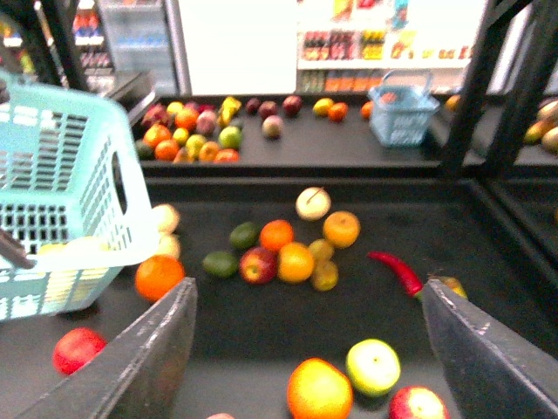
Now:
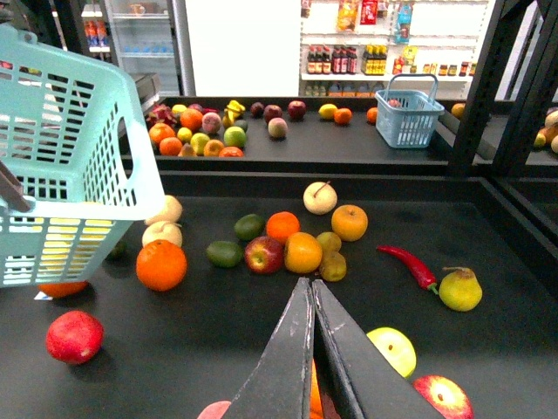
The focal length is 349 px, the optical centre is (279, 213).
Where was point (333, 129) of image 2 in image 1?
[328, 126]
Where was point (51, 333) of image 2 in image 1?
[57, 351]
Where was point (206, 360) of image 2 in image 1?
[204, 372]
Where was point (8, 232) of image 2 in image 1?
[13, 281]
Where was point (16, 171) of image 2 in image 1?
[16, 201]
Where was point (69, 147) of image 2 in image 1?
[66, 175]
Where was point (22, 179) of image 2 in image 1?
[22, 208]
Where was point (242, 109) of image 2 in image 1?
[238, 106]
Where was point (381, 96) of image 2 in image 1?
[375, 93]
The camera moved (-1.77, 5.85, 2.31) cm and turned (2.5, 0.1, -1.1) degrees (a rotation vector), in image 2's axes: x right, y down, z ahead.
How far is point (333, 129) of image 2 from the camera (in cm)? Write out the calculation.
In image 1: (328, 126)
Lens distortion: small
Corrected for the turn = (328, 126) rotated by (-2.5, -0.1, 1.1) degrees = (328, 143)
Parallax in y = 143 - 129 = 14 px
Pixels from centre = 143 - 213 = -70 px
Depth = (focal length × move down - pixels from centre × move ahead) / parallax = (349 × 5.85 - (-70) × 2.31) / 14 = (2041.65 - (-161.7)) / 14 = 2203.35 / 14 = 157.4 cm
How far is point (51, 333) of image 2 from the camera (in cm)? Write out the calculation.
In image 1: (57, 351)
Lens distortion: small
Corrected for the turn = (57, 351) rotated by (-2.5, -0.1, 1.1) degrees = (49, 365)
Parallax in y = 365 - 333 = 32 px
Pixels from centre = 365 - 213 = 152 px
Depth = (focal length × move down - pixels from centre × move ahead) / parallax = (349 × 5.85 - 152 × 2.31) / 32 = (2041.65 - 351.12) / 32 = 1690.53 / 32 = 52.8 cm
